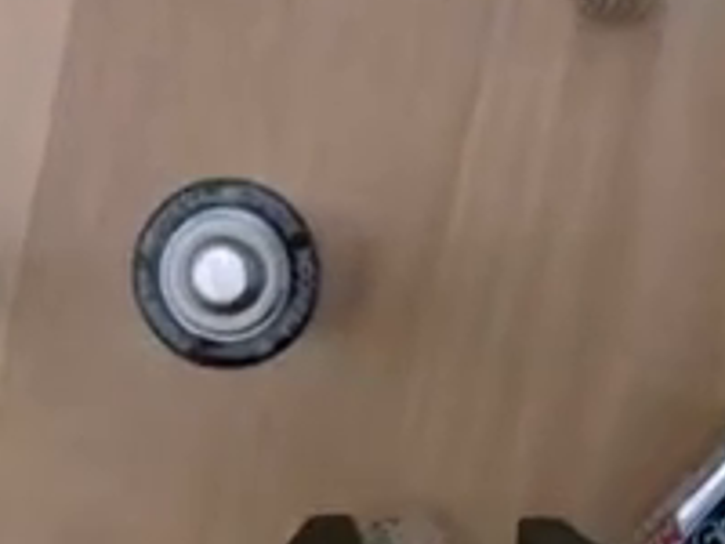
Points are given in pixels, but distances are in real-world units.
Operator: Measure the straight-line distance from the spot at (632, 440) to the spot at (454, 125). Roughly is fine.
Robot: 0.04 meters
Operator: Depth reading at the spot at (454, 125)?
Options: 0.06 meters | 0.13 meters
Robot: 0.13 meters
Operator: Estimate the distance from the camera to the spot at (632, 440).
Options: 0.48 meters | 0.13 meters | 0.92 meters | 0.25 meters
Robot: 0.13 meters
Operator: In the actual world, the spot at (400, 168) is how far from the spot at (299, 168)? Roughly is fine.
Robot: 0.01 meters
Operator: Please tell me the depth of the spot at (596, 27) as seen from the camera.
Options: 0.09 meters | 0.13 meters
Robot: 0.13 meters
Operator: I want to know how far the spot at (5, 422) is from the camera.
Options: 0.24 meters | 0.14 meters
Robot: 0.14 meters
